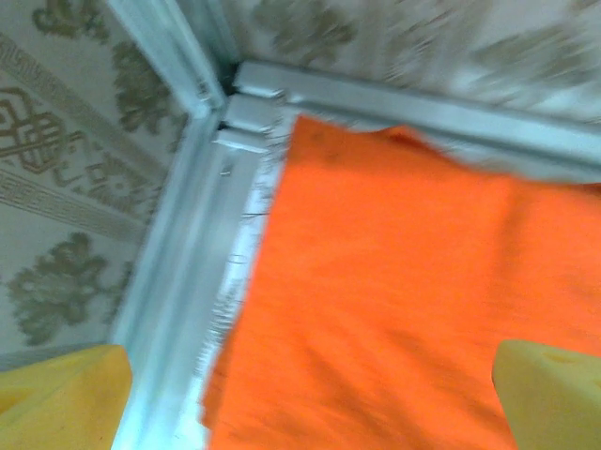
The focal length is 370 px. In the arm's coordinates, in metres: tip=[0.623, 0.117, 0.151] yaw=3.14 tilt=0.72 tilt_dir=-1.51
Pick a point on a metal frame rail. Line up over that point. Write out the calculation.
Metal frame rail: at (178, 245)
Where the gripper would land: (320, 341)
Error right in the picture ≈ -0.102 m
Error up in the picture ≈ 0.065 m
Picture right, in the arm's axes = (cos(yaw), sin(yaw)) = (cos(3.14), sin(3.14)) = (-1.000, 0.002)
Picture up, in the arm's axes = (-sin(yaw), cos(yaw)) = (-0.002, -1.000)
Move = error right × picture right + error up × picture up = -0.102 × (-1.000, 0.002) + 0.065 × (-0.002, -1.000) = (0.102, -0.065) m
New position = tip + move = (0.623, 0.117) + (0.102, -0.065) = (0.725, 0.052) m
Distance to move = √(0.102² + (-0.065)²) = 0.121 m
Already lined up (within 0.02 m)? 0.121 ≥ 0.02, so no
